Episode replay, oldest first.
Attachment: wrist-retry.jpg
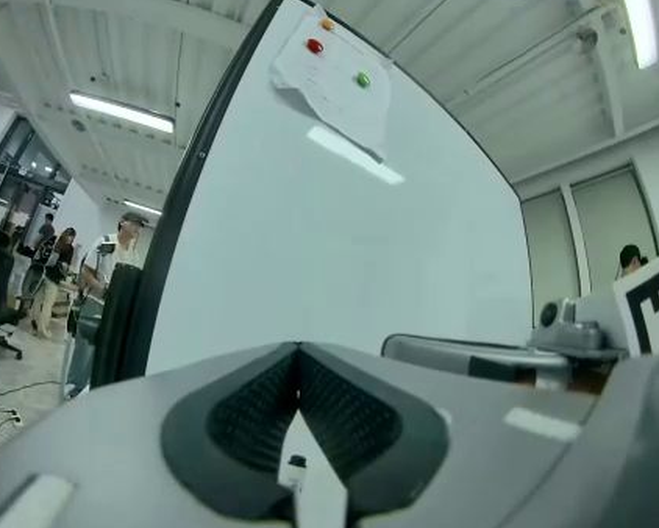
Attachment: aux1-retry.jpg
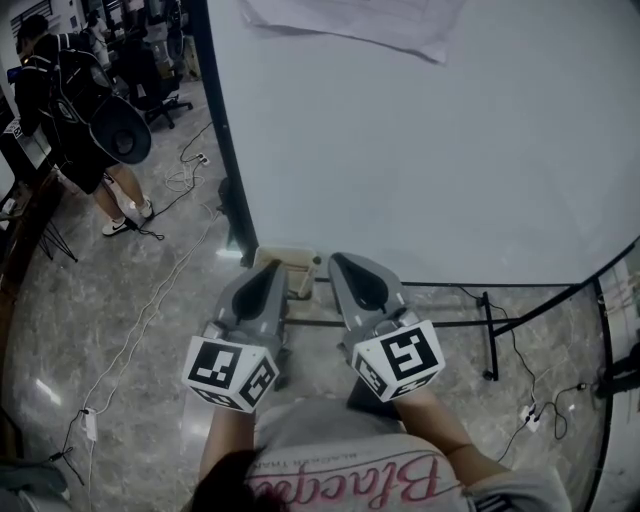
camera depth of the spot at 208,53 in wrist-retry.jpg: 122.5 centimetres
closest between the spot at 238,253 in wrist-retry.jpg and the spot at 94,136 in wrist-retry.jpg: the spot at 238,253 in wrist-retry.jpg
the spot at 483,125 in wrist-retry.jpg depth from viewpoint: 174.3 centimetres
